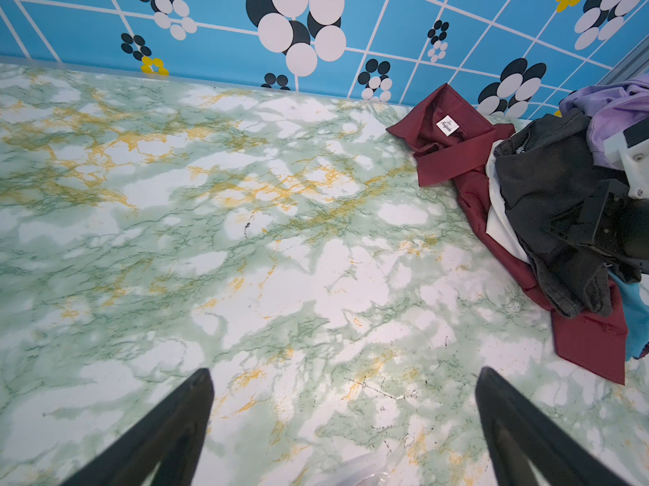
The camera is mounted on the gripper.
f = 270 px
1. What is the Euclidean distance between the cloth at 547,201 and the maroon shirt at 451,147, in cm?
That's roughly 16.2 cm.
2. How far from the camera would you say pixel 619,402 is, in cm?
It's 35.7 cm away.
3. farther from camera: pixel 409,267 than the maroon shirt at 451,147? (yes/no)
No.
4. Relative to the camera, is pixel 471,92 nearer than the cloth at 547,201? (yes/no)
No.
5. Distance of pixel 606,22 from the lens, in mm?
That's 486 mm.
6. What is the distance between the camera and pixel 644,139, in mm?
The camera is 250 mm from pixel 644,139.
